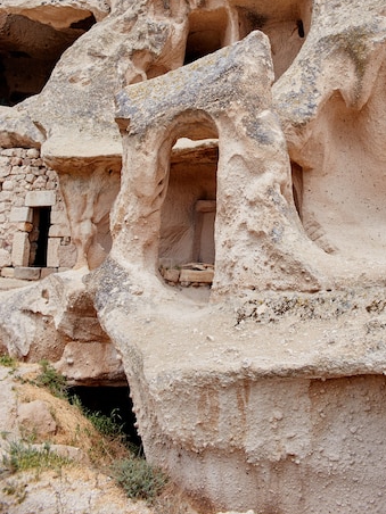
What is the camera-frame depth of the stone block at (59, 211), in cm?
861.7
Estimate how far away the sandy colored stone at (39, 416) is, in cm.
491.8
